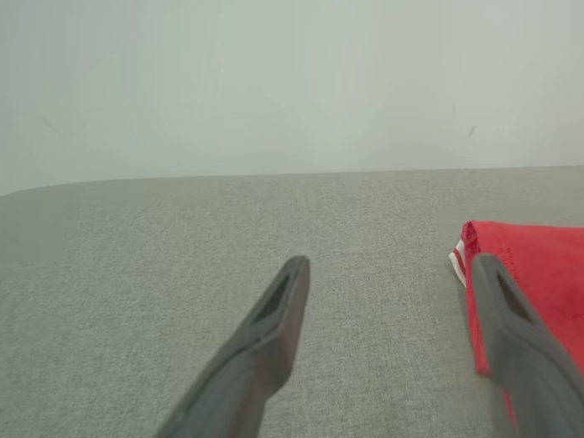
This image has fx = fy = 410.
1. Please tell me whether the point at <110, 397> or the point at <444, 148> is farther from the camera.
point at <444, 148>
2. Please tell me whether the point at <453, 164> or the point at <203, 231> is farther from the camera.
point at <453, 164>
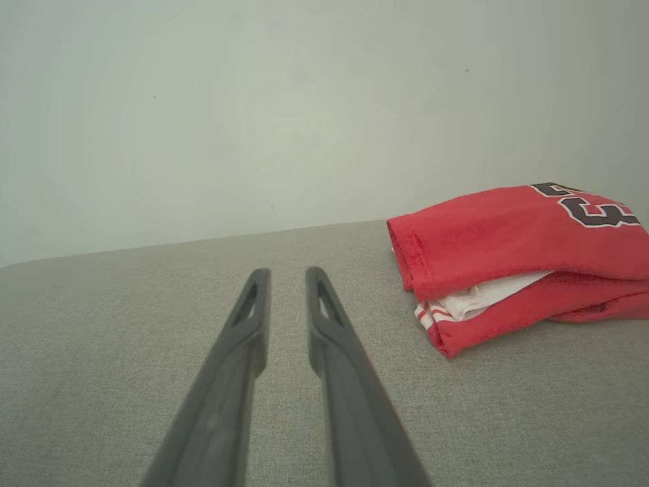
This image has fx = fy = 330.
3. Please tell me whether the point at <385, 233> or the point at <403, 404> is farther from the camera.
point at <385, 233>
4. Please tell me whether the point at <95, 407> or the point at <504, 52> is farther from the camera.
point at <504, 52>
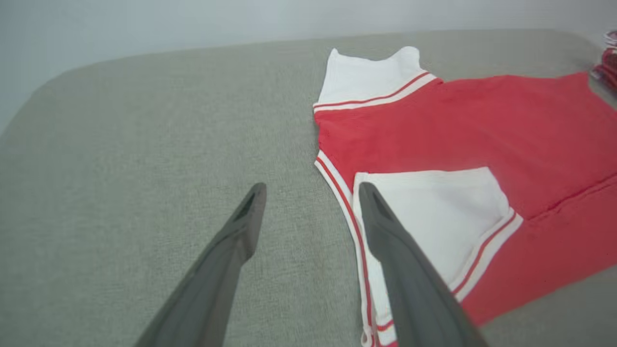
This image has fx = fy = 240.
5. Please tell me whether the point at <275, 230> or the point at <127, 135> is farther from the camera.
point at <127, 135>
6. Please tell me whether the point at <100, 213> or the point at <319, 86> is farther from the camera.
point at <319, 86>
